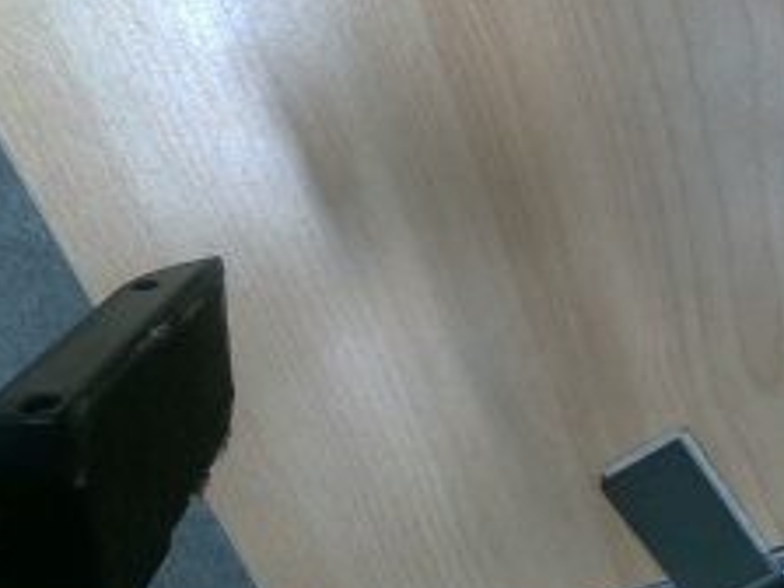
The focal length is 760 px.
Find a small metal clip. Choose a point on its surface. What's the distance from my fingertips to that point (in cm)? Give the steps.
Where the fingertips would meet: at (510, 313), depth ≈ 11.2 cm
Small metal clip: at (687, 523), depth ≈ 17.0 cm
Forward = object depth − fingertip depth = 17.0 − 11.2 = 5.8 cm
Right of the fingertips ≈ 4.4 cm
Down from the fingertips ≈ 5.1 cm
Straight-line distance = √(forward² + right² + down²) = √(5.8² + 4.4² + 5.1²) = 8.9 cm
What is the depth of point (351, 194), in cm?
14.3
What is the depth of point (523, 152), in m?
0.14
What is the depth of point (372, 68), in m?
0.13
